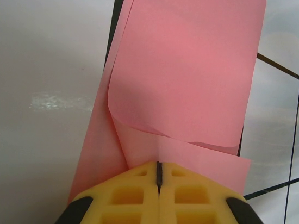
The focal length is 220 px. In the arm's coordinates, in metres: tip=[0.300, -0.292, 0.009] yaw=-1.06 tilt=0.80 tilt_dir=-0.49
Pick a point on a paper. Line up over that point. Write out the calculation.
Paper: pixel (184, 61)
Going straight down, the gripper lands at: (154, 170)
Error right in the picture ≈ 0.018 m
Error up in the picture ≈ 0.049 m
Picture right, in the arm's axes = (cos(yaw), sin(yaw)) = (cos(-1.06), sin(-1.06)) = (0.489, -0.872)
Picture up, in the arm's axes = (-sin(yaw), cos(yaw)) = (0.872, 0.489)
Move = error right × picture right + error up × picture up = 0.018 × (0.489, -0.872) + 0.049 × (0.872, 0.489) = (0.052, 0.008) m
Goal = tip + move = (0.300, -0.292) + (0.052, 0.008) = (0.352, -0.284) m
Distance to move = √(0.052² + 0.008²) = 0.053 m
Already lined up (within 0.02 m)? 0.053 ≥ 0.02, so no
